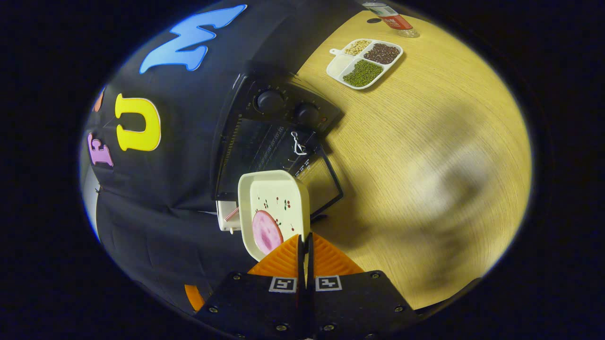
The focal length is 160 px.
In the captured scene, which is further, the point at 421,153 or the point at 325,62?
the point at 325,62

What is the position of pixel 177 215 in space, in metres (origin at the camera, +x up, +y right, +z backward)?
(-0.330, -0.873, -0.739)

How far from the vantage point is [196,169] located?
615mm

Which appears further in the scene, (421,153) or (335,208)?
(335,208)

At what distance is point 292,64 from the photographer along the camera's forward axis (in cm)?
36.9

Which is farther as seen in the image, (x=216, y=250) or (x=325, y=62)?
(x=216, y=250)

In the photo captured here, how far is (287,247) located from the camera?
0.11 m

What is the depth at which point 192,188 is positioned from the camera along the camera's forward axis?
2.263 ft

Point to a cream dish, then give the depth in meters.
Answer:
[279, 197], 0.177 meters

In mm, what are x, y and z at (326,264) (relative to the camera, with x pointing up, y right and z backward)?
(-72, 16, -87)

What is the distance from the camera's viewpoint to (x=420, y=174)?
148 millimetres

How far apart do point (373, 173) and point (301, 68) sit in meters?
0.46

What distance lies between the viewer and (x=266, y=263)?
8.7 cm

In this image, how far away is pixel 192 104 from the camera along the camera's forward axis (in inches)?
14.07

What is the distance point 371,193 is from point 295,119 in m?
0.18

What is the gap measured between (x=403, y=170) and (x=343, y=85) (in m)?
0.23

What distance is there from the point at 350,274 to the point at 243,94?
23.8 centimetres

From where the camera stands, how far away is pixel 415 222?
0.470 ft
